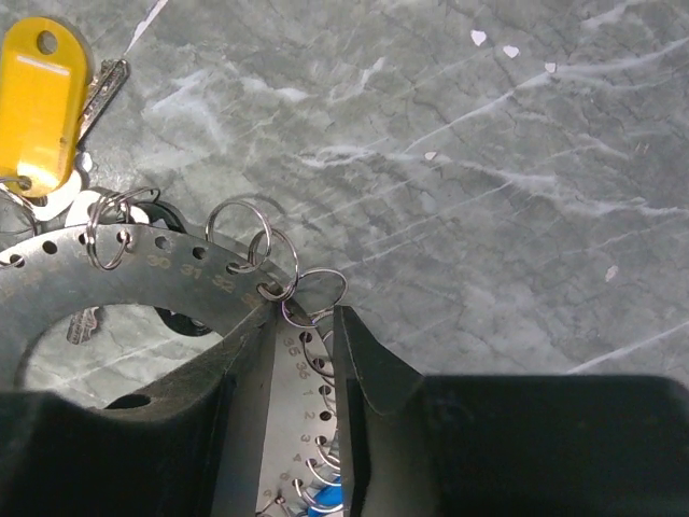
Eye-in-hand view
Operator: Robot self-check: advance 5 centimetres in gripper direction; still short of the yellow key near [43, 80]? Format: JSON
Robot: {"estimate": false}
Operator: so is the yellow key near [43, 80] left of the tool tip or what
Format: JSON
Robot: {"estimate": true}
